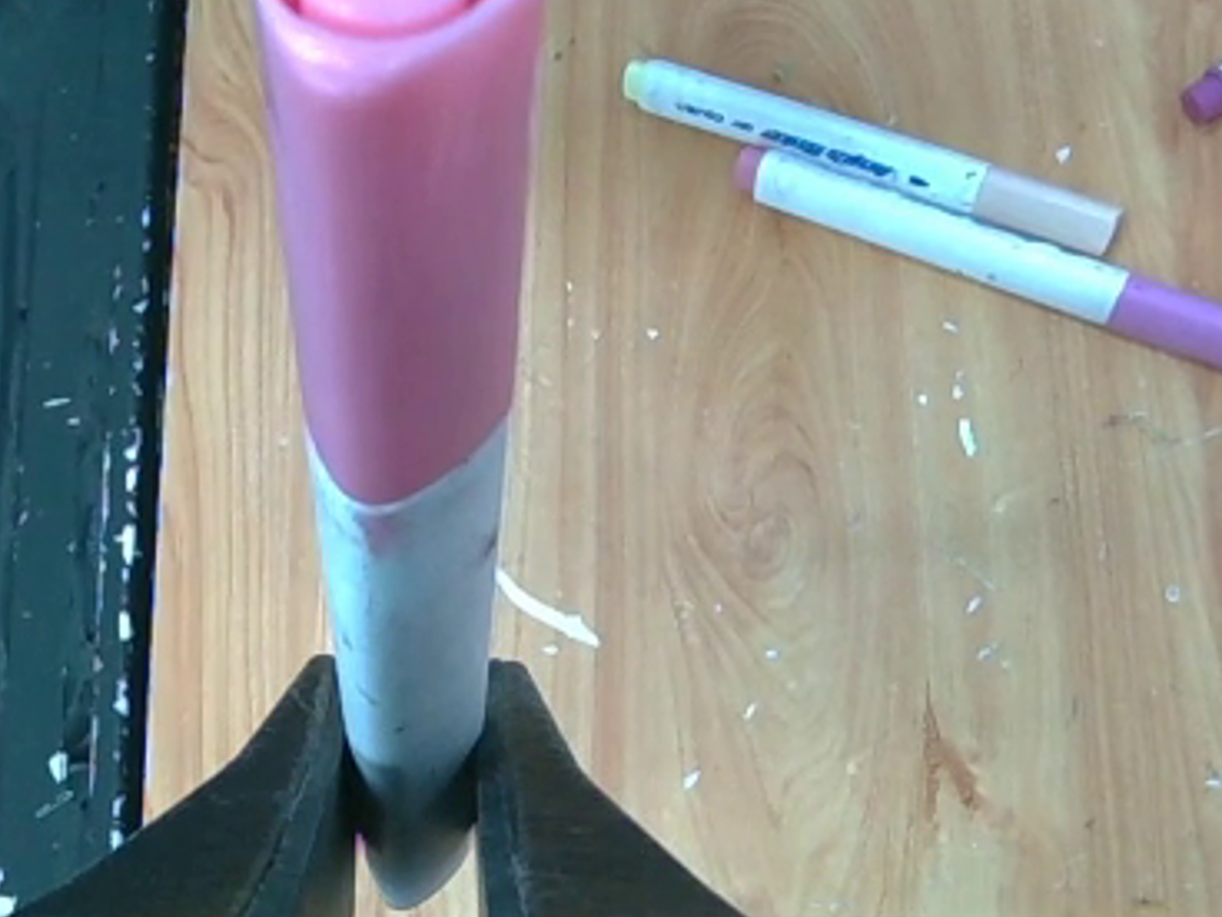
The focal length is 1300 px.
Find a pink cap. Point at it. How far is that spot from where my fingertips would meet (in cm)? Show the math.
Where the fingertips would meet: pixel (422, 697), depth ≈ 14.9 cm
Pink cap: pixel (403, 1), depth ≈ 4.9 cm
Ahead = object depth − fingertip depth = 4.9 − 14.9 = -10.0 cm
Right of the fingertips ≈ 0.4 cm
Down from the fingertips ≈ -3.9 cm
Straight-line distance = √(ahead² + right² + down²) = √((-10.0)² + 0.4² + (-3.9)²) = 10.7 cm
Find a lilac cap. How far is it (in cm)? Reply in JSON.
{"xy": [1177, 320], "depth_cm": 27.5}
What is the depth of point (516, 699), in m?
0.129
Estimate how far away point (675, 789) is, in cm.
30.0
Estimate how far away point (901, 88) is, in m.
0.313
